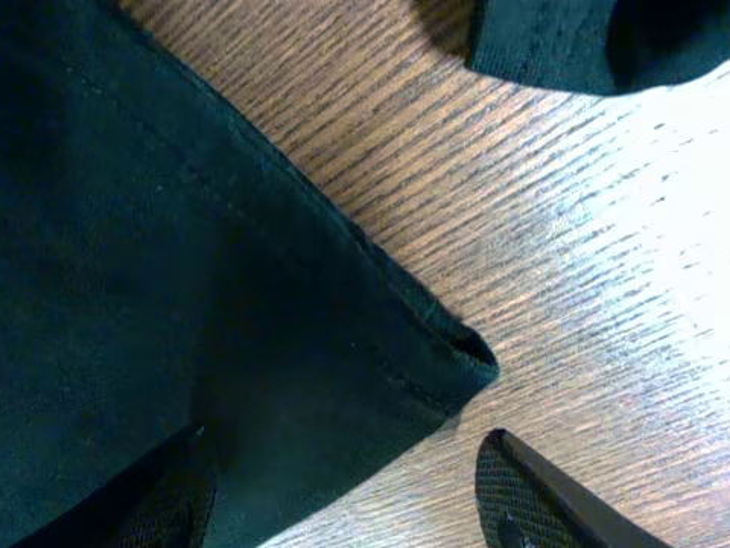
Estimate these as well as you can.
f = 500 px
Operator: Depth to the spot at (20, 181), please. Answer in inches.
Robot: ~3 inches
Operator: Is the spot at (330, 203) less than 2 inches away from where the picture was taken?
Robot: no
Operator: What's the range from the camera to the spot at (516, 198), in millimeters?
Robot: ~84 millimeters
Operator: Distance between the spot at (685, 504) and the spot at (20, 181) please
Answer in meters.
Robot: ~0.15 meters
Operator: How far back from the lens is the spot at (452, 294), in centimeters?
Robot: ~9 centimeters
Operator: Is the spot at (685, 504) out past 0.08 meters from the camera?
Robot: yes
